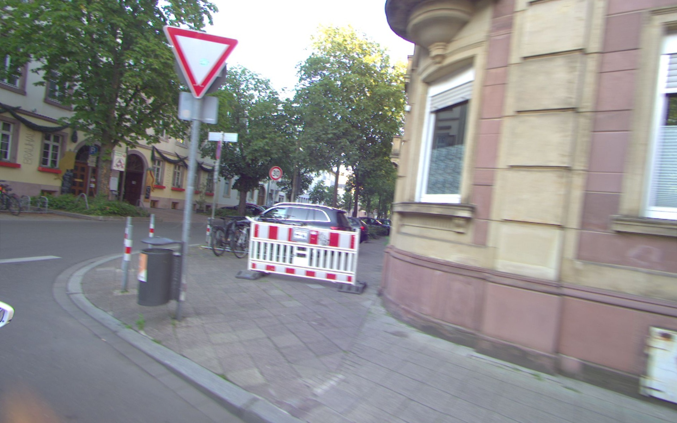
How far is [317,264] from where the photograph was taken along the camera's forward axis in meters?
9.04

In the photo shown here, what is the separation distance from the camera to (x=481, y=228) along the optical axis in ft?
14.1

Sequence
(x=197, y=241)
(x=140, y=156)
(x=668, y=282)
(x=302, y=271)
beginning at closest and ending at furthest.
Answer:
(x=668, y=282) → (x=302, y=271) → (x=197, y=241) → (x=140, y=156)

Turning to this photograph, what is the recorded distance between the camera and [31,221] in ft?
40.1

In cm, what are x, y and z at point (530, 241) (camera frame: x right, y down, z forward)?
(211, 22, 386)

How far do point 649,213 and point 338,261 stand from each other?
285 inches

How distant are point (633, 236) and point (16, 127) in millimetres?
24175

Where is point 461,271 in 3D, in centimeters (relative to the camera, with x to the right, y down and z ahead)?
(150, 60, 430)

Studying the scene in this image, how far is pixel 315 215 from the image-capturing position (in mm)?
11623

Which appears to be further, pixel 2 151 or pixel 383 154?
pixel 383 154

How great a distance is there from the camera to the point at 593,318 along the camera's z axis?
353cm

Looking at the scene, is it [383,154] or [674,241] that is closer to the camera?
[674,241]

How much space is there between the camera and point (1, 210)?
13.0 meters

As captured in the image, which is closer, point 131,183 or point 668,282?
point 668,282

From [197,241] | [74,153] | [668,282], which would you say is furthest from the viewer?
[74,153]

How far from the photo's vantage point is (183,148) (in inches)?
1166

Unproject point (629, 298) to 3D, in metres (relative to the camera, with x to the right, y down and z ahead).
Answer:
(2.84, 0.73, 3.41)

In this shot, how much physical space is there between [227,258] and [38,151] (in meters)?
17.2

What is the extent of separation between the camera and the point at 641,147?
11.5 feet

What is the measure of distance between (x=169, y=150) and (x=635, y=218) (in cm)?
3022

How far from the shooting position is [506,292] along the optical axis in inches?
155

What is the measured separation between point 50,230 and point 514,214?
12.3 meters

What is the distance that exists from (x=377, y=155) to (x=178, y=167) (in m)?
16.9
